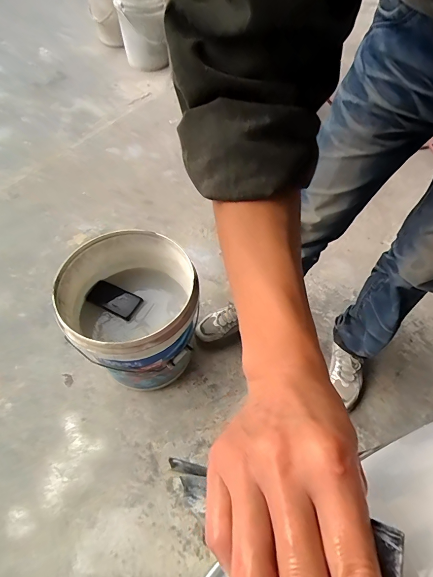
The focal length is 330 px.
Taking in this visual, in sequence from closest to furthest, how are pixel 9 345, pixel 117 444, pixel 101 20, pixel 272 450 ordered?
pixel 272 450 → pixel 117 444 → pixel 9 345 → pixel 101 20

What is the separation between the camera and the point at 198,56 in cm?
23.6

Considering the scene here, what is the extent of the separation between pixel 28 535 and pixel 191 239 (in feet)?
3.085

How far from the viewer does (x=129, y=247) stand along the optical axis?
0.830m

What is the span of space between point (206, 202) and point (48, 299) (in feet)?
2.223

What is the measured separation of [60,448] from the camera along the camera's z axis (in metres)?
0.842

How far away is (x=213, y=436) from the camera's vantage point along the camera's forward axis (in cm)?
85.7

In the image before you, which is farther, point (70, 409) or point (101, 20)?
point (101, 20)

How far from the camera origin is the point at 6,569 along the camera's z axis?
697mm

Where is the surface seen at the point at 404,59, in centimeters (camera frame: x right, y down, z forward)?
(24.7, -30.1, 43.5)

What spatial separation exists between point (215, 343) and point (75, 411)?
0.428m

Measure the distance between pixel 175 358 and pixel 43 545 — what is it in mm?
490

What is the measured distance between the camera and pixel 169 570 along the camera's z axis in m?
0.720

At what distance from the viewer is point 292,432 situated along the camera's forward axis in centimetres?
16.0

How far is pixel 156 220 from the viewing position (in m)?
1.296

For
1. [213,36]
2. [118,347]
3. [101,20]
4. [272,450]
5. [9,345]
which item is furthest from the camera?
[101,20]

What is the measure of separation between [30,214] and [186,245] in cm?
57.2

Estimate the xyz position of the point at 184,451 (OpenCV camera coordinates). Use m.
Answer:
(-0.081, 0.410, 0.829)

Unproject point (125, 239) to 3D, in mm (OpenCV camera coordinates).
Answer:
(-222, -118, 804)

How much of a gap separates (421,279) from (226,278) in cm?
61.4

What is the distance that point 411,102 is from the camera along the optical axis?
458 mm

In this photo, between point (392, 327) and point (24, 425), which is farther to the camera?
point (24, 425)

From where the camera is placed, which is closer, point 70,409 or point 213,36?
point 213,36
